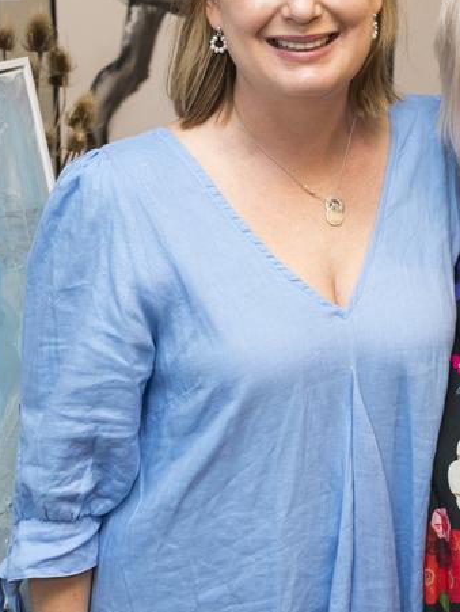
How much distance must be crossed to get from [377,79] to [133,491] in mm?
586

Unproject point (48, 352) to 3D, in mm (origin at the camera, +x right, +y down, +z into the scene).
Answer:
(-199, 51, 1405)

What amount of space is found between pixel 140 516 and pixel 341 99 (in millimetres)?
540

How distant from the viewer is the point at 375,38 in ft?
5.08

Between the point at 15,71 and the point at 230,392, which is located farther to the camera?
the point at 15,71

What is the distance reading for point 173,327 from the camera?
1.37 m

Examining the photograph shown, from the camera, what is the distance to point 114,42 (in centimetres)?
372

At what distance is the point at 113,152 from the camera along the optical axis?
56.6 inches

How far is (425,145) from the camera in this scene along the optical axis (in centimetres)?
155

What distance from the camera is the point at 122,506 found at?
1.46 m

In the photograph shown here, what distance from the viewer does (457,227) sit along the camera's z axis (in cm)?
151

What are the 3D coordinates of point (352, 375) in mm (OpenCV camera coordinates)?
(135, 76, 1382)

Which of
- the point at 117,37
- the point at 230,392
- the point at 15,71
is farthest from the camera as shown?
the point at 117,37

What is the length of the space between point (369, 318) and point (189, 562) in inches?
13.6

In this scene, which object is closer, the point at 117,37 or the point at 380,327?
the point at 380,327

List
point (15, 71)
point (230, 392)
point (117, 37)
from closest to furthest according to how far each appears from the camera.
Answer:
point (230, 392) → point (15, 71) → point (117, 37)

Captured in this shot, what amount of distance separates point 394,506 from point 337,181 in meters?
0.39

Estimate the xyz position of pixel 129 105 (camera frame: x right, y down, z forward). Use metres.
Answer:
(-0.29, -0.59, 3.77)

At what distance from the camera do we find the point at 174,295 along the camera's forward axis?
1364 mm

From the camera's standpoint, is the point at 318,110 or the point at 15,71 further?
the point at 15,71

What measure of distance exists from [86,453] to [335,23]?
1.80 feet

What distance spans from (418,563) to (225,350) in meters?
0.35

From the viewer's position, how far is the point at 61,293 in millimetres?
1395
